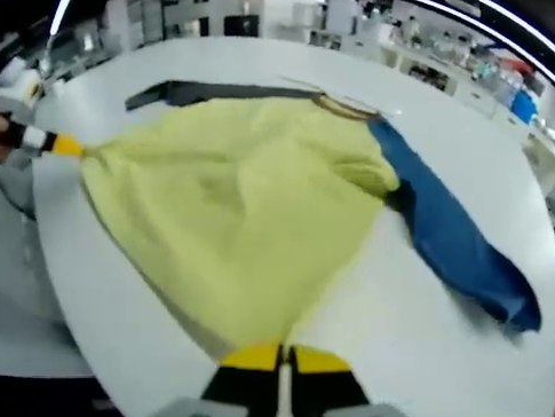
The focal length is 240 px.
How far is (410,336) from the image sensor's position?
5.99 inches

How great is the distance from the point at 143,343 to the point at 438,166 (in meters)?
0.437

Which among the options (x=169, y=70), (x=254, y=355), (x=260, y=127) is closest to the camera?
(x=254, y=355)

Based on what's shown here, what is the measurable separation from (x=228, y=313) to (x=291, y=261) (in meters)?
0.062

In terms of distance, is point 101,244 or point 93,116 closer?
point 101,244

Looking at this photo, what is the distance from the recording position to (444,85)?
3.367 m

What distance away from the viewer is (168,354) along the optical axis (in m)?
0.138

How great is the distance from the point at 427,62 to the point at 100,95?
2.517 m

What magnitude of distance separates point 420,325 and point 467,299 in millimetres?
71

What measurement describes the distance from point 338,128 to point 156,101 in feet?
1.247

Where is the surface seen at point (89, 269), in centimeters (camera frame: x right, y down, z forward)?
(-18.5, 5.5, 17.7)

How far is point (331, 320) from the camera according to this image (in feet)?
0.533

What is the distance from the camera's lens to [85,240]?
0.199m

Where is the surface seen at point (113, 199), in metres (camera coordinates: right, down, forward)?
(-0.178, -0.014, 0.219)

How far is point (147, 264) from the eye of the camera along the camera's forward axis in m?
0.176

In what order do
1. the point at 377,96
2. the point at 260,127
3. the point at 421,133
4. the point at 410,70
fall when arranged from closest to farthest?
the point at 260,127
the point at 421,133
the point at 377,96
the point at 410,70

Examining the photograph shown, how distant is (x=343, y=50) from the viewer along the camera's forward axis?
6.425ft

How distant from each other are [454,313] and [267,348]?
0.608 feet

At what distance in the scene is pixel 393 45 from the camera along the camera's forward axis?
1.947 meters

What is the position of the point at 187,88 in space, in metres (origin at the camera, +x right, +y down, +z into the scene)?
(-0.200, -0.271, 0.463)

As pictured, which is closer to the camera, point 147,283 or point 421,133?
point 147,283

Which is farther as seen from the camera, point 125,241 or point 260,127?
point 260,127

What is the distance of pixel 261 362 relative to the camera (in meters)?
0.086
